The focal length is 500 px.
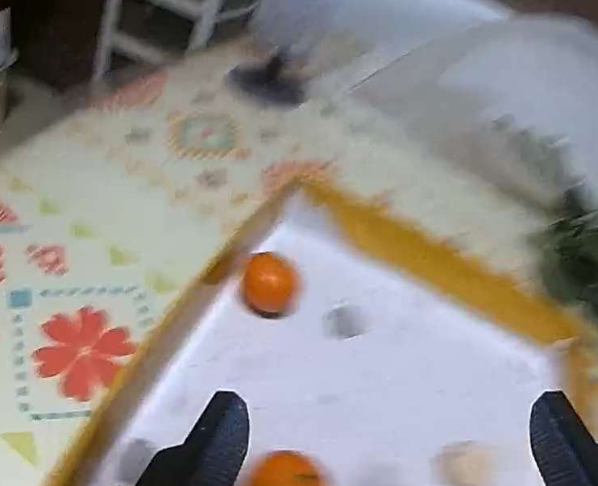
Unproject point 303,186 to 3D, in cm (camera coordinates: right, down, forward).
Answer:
(0.2, -3.6, 31.8)

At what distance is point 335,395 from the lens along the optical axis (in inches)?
10.02

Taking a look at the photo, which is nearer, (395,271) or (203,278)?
(203,278)

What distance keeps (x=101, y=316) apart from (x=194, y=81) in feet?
0.90

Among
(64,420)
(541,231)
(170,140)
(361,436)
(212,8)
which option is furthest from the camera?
(212,8)

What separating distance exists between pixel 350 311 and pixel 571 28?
1.395ft

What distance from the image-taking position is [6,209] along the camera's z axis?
0.27m

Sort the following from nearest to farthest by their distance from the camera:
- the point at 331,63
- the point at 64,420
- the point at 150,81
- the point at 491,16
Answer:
the point at 64,420, the point at 150,81, the point at 331,63, the point at 491,16

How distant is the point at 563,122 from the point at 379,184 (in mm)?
271

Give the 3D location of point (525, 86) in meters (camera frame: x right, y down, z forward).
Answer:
(0.245, -0.179, 0.491)

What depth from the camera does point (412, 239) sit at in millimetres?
317

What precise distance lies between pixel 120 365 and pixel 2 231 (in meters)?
0.12

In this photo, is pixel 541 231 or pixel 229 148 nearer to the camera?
pixel 229 148

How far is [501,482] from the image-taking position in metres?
0.24

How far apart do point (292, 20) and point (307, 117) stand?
0.309ft

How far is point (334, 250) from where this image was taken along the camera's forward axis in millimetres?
333

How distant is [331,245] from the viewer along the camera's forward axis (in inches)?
13.11

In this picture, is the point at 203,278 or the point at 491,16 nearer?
the point at 203,278

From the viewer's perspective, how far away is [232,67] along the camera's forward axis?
0.49m

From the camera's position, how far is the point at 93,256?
272mm

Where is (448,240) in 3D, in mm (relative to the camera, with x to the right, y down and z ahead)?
(123, -2, 397)

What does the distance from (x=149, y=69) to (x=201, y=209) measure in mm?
193

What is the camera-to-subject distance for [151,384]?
21.9 centimetres
